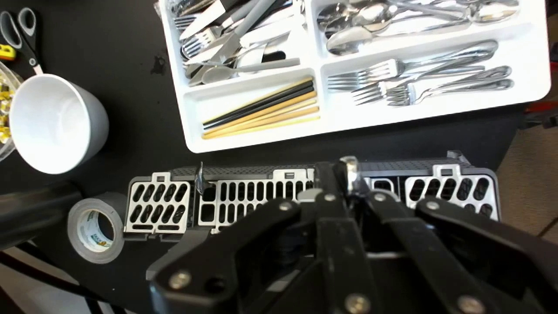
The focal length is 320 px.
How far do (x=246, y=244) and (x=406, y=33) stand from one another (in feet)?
1.46

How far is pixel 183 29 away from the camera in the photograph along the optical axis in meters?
0.50

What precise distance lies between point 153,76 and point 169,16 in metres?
0.11

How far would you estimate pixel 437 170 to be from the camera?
355 mm

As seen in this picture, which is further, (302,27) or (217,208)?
(302,27)

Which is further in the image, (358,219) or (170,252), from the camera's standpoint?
(170,252)

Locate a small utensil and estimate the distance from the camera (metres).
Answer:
(201,178), 0.378 metres

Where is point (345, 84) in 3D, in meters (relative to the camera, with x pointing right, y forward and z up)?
(0.096, 0.476, 0.109)

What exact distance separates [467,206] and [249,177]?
250 mm

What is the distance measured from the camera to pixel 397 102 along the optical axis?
46.3 cm

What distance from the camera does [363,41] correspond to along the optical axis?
0.46m

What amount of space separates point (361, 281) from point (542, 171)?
134.2 cm

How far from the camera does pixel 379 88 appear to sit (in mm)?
465

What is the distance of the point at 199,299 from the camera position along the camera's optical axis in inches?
3.27

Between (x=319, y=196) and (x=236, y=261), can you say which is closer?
(x=236, y=261)

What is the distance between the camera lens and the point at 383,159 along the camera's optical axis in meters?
0.49

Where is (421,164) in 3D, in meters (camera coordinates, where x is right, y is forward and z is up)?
(0.183, 0.416, -0.009)

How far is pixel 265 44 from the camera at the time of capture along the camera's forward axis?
1.610 ft
